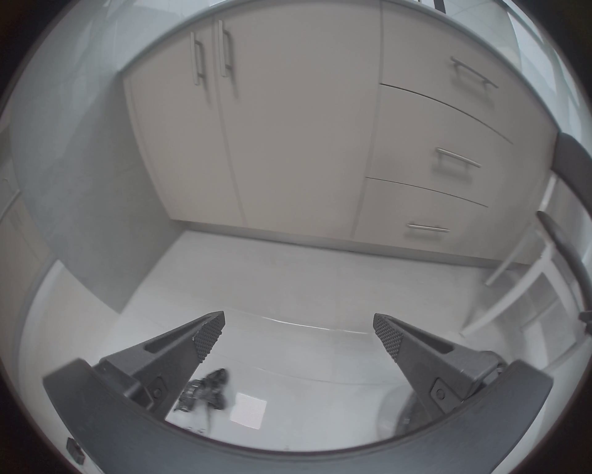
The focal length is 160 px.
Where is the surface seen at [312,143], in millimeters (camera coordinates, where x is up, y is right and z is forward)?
(224, 41, 347)

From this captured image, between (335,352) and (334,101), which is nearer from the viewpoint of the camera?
(334,101)

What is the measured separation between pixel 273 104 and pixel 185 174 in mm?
380

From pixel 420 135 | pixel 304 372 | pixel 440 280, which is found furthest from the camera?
pixel 440 280

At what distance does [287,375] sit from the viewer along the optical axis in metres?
0.323

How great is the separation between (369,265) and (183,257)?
790mm

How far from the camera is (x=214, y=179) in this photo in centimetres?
46.1

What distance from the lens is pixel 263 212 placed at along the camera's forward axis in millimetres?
516

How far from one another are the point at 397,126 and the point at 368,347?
0.561 meters

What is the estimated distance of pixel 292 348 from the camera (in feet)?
1.235

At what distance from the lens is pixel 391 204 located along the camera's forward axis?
0.407 meters

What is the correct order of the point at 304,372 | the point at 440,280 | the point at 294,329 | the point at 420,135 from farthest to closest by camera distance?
the point at 440,280
the point at 294,329
the point at 304,372
the point at 420,135

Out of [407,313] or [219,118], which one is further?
[407,313]

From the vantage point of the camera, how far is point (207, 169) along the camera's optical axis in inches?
17.32

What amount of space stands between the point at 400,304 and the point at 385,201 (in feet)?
1.125

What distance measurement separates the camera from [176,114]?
0.322 m

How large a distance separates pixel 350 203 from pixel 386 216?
4.73 inches

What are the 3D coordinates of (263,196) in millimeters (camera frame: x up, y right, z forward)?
(125, -99, 476)

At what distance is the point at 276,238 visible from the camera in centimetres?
67.7

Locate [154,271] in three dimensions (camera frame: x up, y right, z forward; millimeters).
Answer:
(-152, -628, 554)

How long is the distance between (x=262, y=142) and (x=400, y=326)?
435mm

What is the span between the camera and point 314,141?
343 millimetres

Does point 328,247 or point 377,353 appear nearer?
point 377,353
